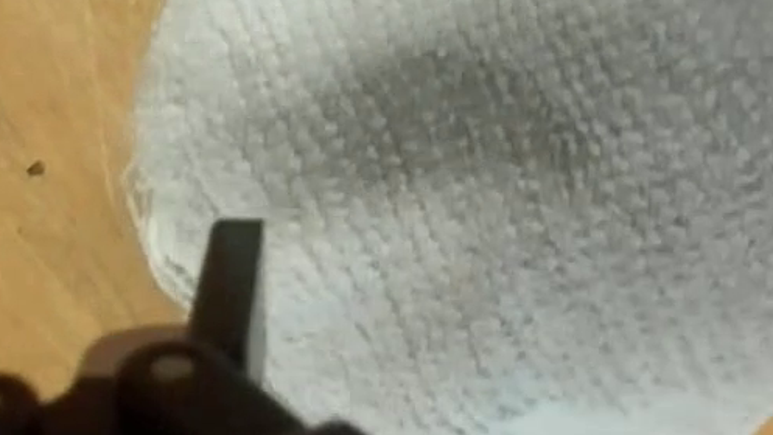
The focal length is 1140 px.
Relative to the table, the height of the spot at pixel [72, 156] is 0.0 inches.
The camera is 14.1 inches above the table.
